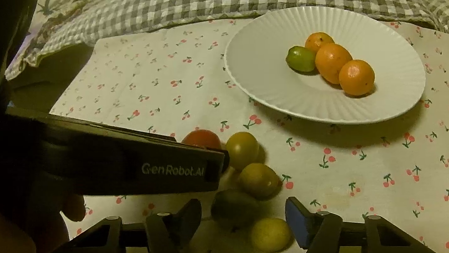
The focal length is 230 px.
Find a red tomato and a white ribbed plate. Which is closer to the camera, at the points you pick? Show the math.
Red tomato: at (204, 138), depth ≈ 18.6 cm
White ribbed plate: at (256, 52), depth ≈ 24.6 cm
Depths: 18.6 < 24.6
Closer: red tomato
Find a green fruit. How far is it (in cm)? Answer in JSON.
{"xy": [300, 59], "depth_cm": 23.0}
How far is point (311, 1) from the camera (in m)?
0.30
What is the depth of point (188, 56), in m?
0.31
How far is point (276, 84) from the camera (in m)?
0.22
